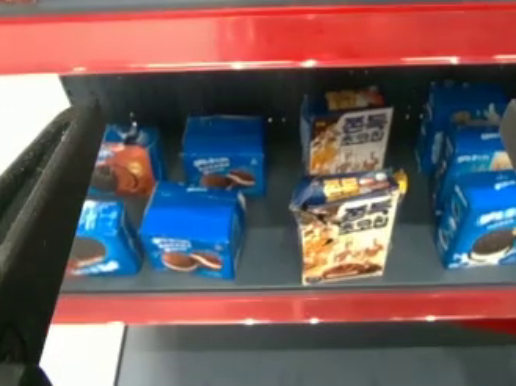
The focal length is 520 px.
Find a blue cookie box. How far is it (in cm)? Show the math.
Pixel: (225, 138)
Endpoints: (182, 156), (264, 156)
Apparent size = 264 − 182 = 82 px
True size ≈ 10.4 cm
Depth = focal length × true size / apparent size = 520 × 10.4 / 82 = 66.0 cm
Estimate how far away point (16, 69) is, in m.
0.347
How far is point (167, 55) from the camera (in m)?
0.339
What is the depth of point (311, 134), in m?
0.619
